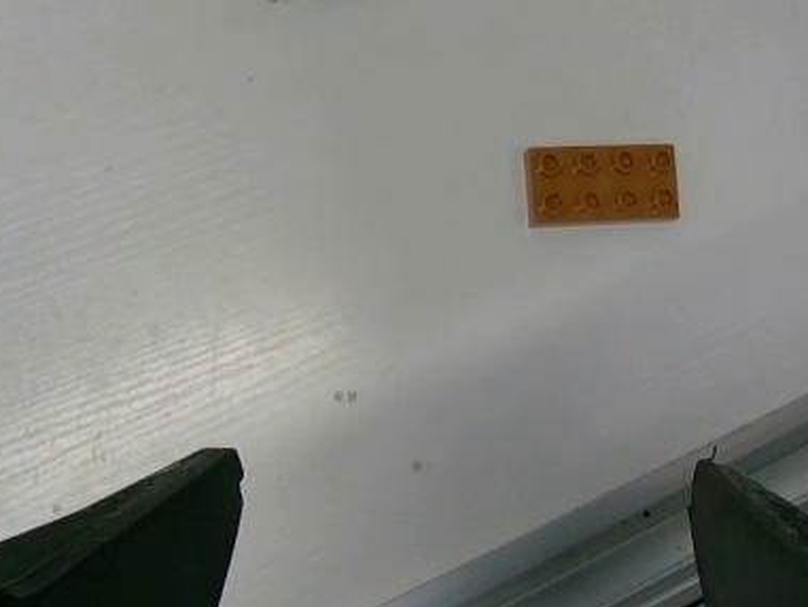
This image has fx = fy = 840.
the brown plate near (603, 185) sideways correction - right by 5 centimetres
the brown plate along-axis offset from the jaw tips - 20 centimetres
